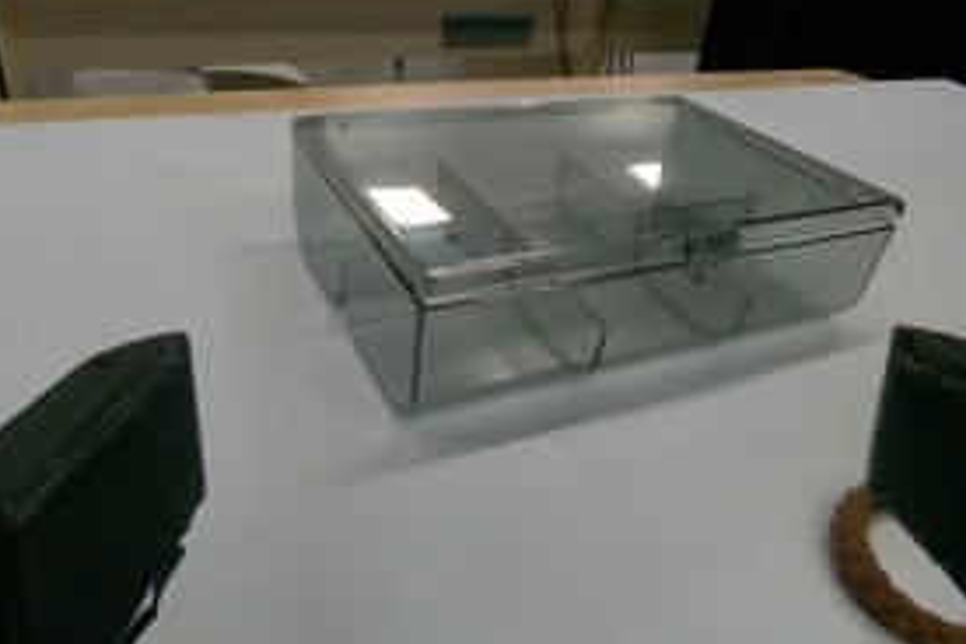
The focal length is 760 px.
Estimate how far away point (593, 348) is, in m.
0.24
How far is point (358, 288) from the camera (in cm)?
23.2
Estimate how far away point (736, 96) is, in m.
0.53
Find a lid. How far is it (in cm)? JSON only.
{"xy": [628, 176], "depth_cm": 34.0}
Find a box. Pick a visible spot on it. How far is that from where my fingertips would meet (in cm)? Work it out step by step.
Where the fingertips would meet: at (521, 362), depth ~ 11.2 cm
Box: at (498, 271), depth ~ 20.3 cm
Forward = object depth - fingertip depth = 20.3 - 11.2 = 9.1 cm
Right of the fingertips ~ 0.3 cm
Down from the fingertips ~ -1.9 cm
Distance = sqrt(forward**2 + right**2 + down**2) = sqrt(9.1**2 + 0.3**2 + (-1.9)**2) = 9.3 cm
